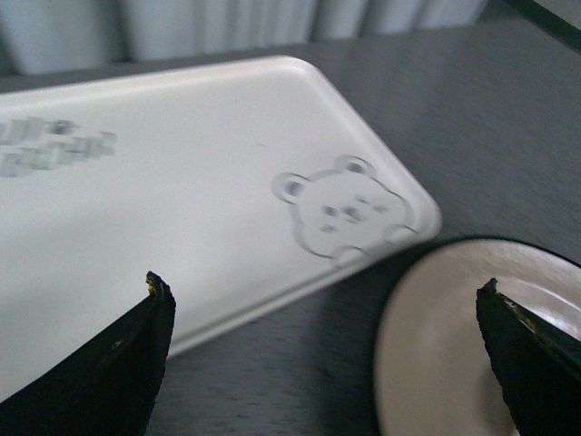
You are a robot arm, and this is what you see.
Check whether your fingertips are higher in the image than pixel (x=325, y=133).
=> No.
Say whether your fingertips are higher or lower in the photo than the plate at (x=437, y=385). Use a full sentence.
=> The fingertips are higher in the photo.
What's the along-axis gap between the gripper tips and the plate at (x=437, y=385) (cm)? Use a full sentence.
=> The approach-axis offset between the TCP and the plate at (x=437, y=385) is 5.5 cm.
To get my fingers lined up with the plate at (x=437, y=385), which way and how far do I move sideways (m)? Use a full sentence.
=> The horizontal offset in the image from the tool tip to the plate at (x=437, y=385) is 0.076 m to the right.
